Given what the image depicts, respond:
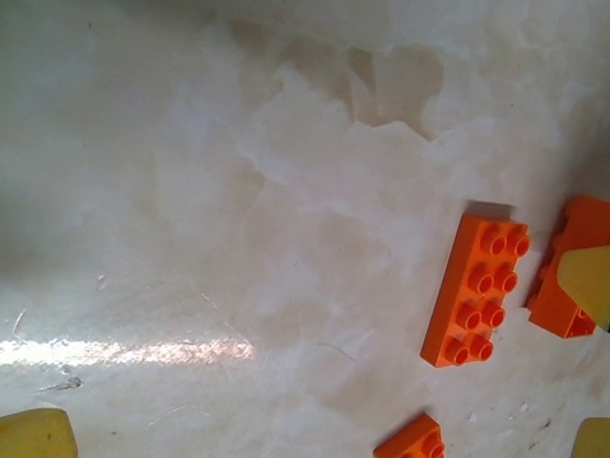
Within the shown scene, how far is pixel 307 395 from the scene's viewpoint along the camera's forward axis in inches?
7.10

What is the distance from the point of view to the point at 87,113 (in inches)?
4.54

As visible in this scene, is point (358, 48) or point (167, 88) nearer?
point (167, 88)

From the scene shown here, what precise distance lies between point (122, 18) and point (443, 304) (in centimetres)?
15.0

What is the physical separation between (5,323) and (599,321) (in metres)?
0.204

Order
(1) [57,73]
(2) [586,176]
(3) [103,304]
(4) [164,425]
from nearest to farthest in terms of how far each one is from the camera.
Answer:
1. (1) [57,73]
2. (3) [103,304]
3. (4) [164,425]
4. (2) [586,176]

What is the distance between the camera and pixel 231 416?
165 mm

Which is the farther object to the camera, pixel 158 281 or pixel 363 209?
pixel 363 209

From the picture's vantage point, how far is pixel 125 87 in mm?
118

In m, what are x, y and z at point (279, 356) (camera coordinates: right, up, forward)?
(-0.008, -0.043, 0.168)

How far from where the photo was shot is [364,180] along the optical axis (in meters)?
0.163

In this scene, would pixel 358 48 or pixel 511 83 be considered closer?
pixel 358 48

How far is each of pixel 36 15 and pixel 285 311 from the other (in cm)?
10.3

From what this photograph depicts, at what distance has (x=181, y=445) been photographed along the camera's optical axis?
158mm

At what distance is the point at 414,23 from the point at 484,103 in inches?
1.75

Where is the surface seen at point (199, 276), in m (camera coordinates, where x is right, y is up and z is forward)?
(-0.030, -0.014, 0.143)

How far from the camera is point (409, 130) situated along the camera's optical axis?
167 mm

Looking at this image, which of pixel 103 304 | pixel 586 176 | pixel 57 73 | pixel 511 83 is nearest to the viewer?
pixel 57 73

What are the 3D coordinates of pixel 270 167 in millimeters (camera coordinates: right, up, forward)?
(-10, 17, 144)

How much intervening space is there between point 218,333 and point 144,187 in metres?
0.051

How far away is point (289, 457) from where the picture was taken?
18.6 centimetres

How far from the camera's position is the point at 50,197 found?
116 mm

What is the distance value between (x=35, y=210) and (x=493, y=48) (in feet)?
0.498
